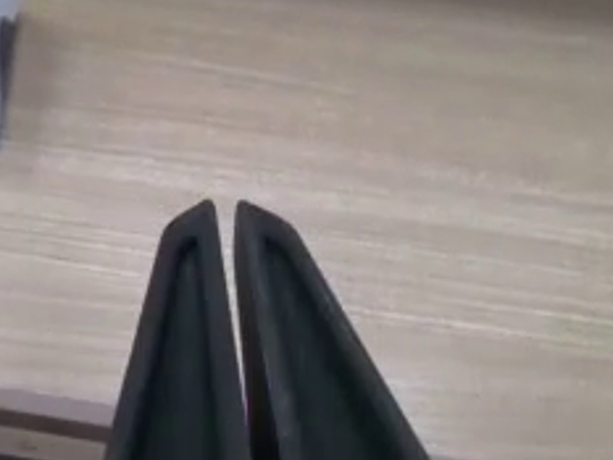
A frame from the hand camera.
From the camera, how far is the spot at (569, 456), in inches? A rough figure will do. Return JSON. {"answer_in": 15}
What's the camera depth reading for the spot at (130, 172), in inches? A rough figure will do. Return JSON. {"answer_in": 17}
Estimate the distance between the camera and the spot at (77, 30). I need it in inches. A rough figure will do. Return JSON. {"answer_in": 19}
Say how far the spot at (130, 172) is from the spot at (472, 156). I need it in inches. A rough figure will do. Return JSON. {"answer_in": 7}
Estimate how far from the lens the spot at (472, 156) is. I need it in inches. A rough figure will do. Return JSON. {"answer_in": 18}
